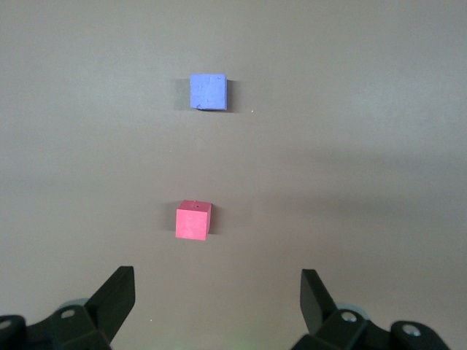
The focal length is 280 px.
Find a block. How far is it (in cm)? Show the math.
Pixel: (208, 87)
Endpoints: (190, 91), (226, 91)
Span in pixels = 226 - 190 = 36 px
True span ≈ 6.3 cm
Depth = focal length · true span / span in pixels = 280 · 6.3 / 36 = 49.0 cm
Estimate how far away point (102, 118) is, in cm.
57.0
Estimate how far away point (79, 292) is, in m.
0.653
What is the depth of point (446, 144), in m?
0.556
